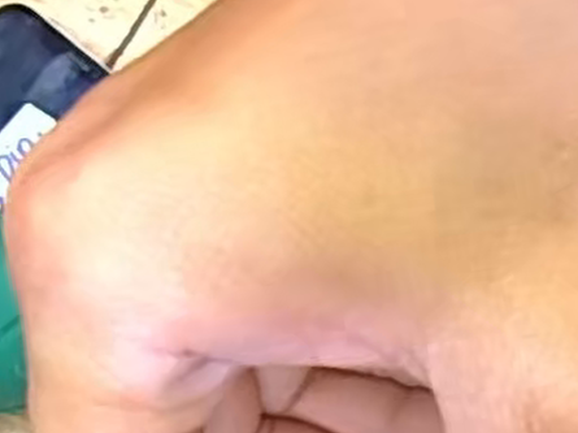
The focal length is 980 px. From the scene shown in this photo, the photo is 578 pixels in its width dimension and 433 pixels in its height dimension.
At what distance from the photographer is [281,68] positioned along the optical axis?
0.103 metres

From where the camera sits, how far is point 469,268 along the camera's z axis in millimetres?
104

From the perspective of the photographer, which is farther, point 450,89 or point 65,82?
point 65,82

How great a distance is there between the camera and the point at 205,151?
0.330ft

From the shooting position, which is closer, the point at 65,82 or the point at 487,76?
the point at 487,76

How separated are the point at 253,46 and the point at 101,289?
0.030 meters

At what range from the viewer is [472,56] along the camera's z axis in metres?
0.101

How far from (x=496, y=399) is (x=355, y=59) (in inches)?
1.56

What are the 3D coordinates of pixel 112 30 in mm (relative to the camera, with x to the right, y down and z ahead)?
(-63, -66, 350)

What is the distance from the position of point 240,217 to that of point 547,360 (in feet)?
0.116

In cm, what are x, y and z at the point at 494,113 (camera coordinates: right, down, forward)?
(2.0, -1.0, 10.0)

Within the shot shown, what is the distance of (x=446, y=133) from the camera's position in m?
0.100

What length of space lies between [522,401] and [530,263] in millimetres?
15

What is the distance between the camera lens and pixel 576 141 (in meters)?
0.100

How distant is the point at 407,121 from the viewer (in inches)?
3.94

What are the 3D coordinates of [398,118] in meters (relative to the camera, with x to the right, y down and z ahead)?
(0.011, -0.010, 0.100)

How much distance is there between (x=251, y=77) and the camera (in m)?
0.103

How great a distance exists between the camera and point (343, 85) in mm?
101

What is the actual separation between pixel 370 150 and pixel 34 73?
0.253 meters

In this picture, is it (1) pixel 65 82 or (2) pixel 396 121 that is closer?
(2) pixel 396 121
